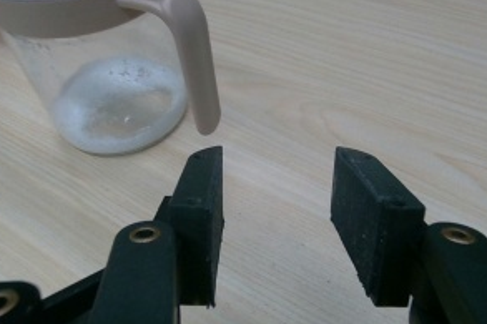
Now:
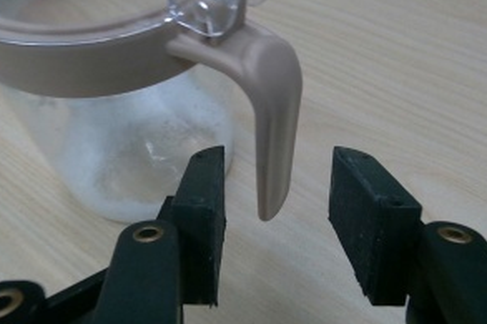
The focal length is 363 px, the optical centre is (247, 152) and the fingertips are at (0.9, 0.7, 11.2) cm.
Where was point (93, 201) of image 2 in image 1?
[81, 141]
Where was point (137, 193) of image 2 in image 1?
[114, 133]
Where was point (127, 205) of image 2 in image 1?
[106, 140]
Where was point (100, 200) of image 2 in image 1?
[86, 138]
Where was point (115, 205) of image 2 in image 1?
[97, 141]
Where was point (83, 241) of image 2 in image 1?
[76, 171]
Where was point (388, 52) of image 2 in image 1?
[314, 29]
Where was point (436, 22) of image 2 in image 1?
[355, 6]
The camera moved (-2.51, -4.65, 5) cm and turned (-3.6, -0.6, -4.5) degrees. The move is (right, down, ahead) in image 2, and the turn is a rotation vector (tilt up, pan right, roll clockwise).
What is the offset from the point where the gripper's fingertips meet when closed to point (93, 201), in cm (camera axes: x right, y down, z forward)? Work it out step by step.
Match in image 1: (81, 141)
Lens distortion: small
With the camera's turn undone = (81, 141) rotated by (3.6, 0.6, 4.5) degrees = (87, 105)
Parallax in y = 105 - 201 = -96 px
Pixels from centre = 105 - 152 = -47 px
Depth = (focal length * move down - pixels from centre * move ahead) / parallax = (363 * (-4.65) - (-47) * 5) / (-96) = (-1687.95 - (-235)) / (-96) = -1452.95 / (-96) = 15.1 cm
Right of the camera = (x - centre x) * depth / focal length = (93 - 247) * 15.1 / 363 = -6.4 cm
Down from the camera = (y - centre y) * depth / focal length = (201 - 152) * 15.1 / 363 = 2.0 cm
Offset = (right, down, depth) - fingertips = (-6.4, 2.0, 15.1) - (0.9, 0.7, 11.2) = (-7.3, 1.3, 3.9) cm
Between the fingers? no
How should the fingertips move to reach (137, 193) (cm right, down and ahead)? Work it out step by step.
Match in image 1: (114, 133)
Lens distortion: small
With the camera's turn undone = (114, 133) rotated by (3.6, 0.6, 4.5) degrees = (120, 100)
Parallax in y = 100 - 193 = -93 px
Pixels from centre = 100 - 152 = -52 px
Depth = (focal length * move down - pixels from centre * move ahead) / parallax = (363 * (-4.65) - (-52) * 5) / (-93) = (-1687.95 - (-260)) / (-93) = -1427.95 / (-93) = 15.4 cm
Right of the camera = (x - centre x) * depth / focal length = (137 - 247) * 15.4 / 363 = -4.7 cm
Down from the camera = (y - centre y) * depth / focal length = (193 - 152) * 15.4 / 363 = 1.7 cm
Offset = (right, down, depth) - fingertips = (-4.7, 1.7, 15.4) - (0.9, 0.7, 11.2) = (-5.6, 1.0, 4.2) cm
Between the fingers? no
